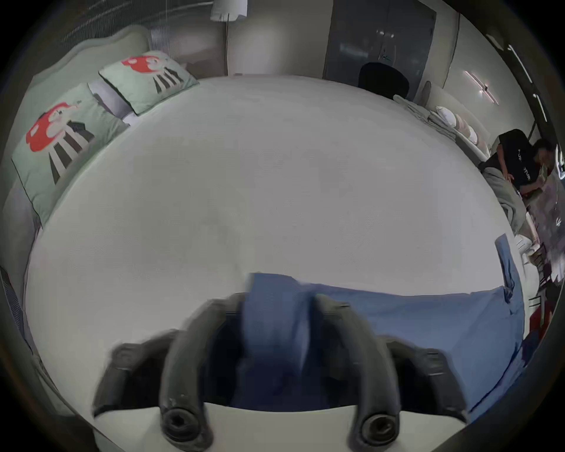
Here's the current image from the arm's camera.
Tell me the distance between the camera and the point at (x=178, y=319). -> About 99 mm.
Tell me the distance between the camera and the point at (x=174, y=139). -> About 239 mm.
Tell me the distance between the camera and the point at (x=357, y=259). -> About 134 mm.
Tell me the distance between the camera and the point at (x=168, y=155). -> About 210 mm.
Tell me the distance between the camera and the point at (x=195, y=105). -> About 358 mm.
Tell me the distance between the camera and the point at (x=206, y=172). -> About 186 mm.
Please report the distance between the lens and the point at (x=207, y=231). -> About 142 mm.
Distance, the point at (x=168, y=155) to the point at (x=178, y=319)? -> Best guess: 238 mm.
